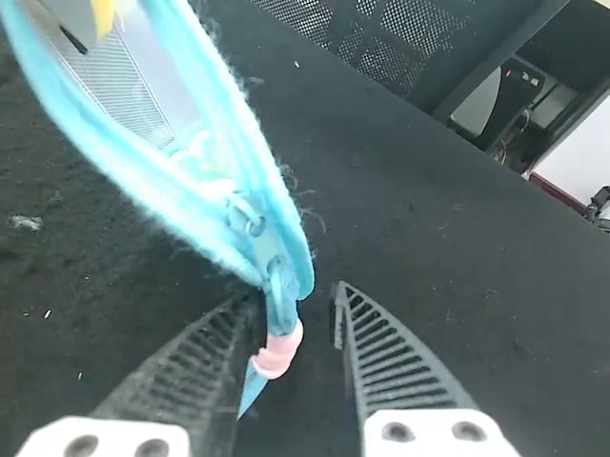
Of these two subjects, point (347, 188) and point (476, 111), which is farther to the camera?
point (476, 111)

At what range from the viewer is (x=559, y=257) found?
0.35 m

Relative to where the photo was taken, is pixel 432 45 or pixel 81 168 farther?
pixel 432 45

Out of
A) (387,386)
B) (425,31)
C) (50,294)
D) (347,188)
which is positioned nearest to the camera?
(387,386)

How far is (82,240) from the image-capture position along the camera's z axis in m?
0.26

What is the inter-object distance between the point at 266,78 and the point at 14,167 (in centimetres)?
21.5

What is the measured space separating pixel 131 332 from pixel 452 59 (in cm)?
43.1

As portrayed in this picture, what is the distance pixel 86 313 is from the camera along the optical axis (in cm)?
24.0

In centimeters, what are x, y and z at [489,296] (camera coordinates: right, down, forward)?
(13.7, 5.3, 31.5)

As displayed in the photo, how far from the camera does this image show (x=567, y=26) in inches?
43.46

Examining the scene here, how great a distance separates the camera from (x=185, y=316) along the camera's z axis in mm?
252

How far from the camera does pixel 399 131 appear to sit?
1.304 feet

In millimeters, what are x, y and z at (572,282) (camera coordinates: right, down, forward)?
(215, 46, 343)

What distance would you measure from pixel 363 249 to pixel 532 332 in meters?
0.13

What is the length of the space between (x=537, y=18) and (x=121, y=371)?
0.45 m

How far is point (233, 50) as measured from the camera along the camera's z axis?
0.41 m

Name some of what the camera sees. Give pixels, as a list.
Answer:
- slider (255,224)
- zip tag (277,287)

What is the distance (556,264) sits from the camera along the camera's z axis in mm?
350
